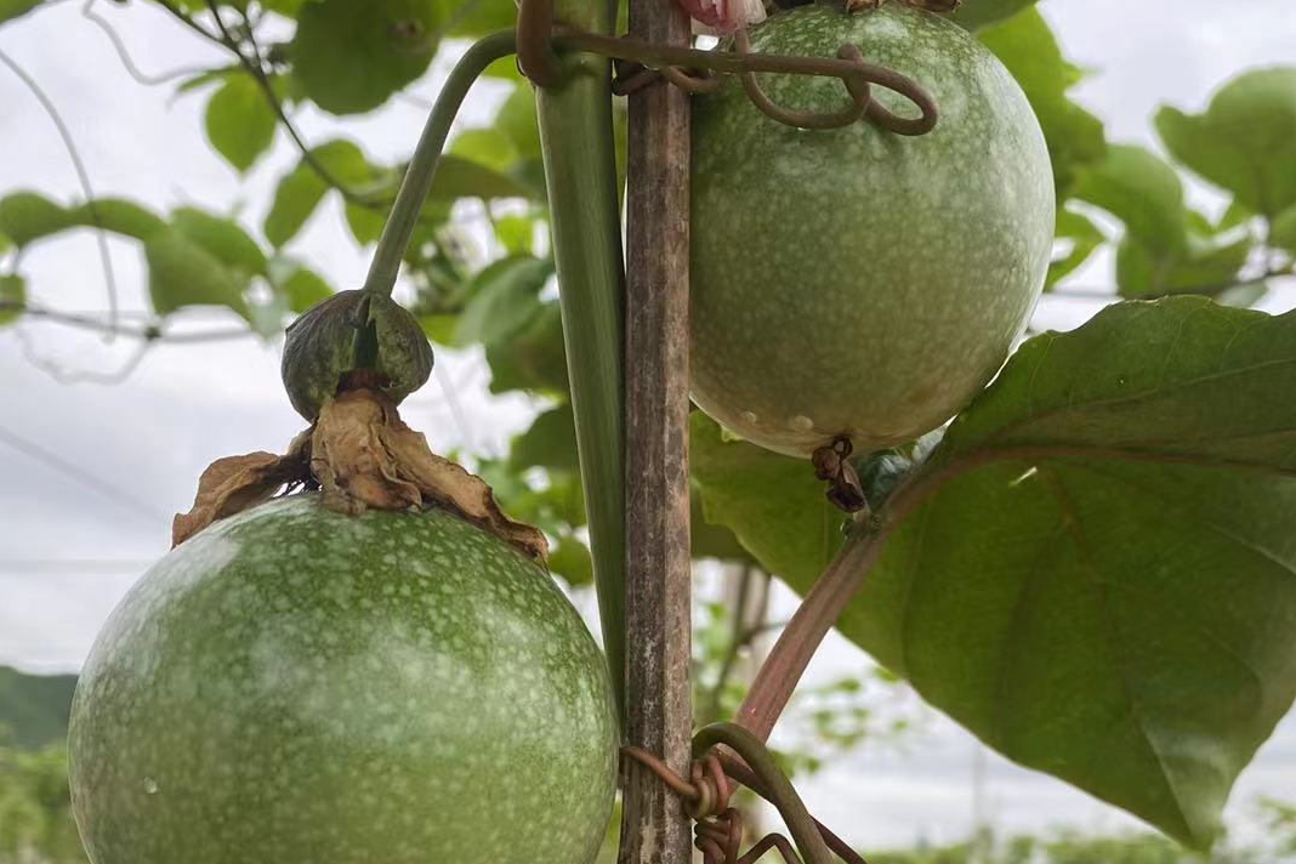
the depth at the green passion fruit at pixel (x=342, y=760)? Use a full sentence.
The estimated depth of the green passion fruit at pixel (x=342, y=760) from the camera is 301 mm.
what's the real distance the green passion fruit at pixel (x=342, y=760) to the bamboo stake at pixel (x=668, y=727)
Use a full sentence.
Going straight from the green passion fruit at pixel (x=342, y=760) to the bamboo stake at pixel (x=668, y=727) covers 55 mm.
